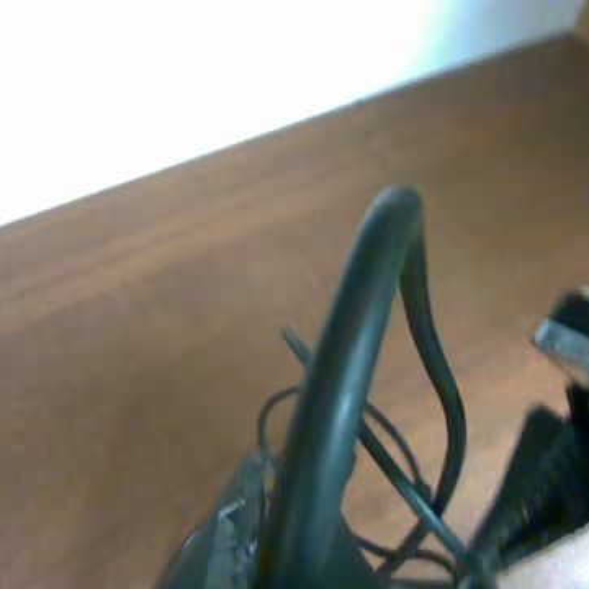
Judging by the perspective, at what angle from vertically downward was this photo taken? Around 34 deg.
